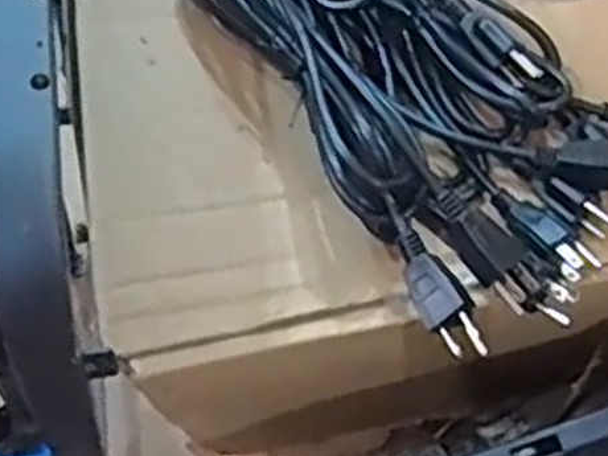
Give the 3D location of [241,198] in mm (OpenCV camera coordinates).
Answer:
(-35, -17, 585)

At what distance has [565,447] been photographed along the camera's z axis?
0.521 meters

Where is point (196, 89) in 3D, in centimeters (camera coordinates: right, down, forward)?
(-6.4, -8.3, 61.2)

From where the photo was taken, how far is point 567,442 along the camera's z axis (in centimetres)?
52.2

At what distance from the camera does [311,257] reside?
0.567 metres

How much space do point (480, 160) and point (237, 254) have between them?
0.147 meters

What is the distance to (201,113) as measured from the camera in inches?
23.82

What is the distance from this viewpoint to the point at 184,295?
0.560 metres

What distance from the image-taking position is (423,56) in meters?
0.603

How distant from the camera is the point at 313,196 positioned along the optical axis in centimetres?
58.7

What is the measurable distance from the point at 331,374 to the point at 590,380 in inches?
5.87

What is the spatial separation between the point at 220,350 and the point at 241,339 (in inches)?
0.49

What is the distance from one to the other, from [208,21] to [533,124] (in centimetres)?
21.9

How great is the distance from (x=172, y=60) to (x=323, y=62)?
0.119 metres

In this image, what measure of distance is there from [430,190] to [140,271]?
16.3cm

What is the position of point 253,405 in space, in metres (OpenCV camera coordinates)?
(-0.028, 0.101, 0.603)

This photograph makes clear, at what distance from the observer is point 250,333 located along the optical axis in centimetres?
54.1

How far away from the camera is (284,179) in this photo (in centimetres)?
59.1
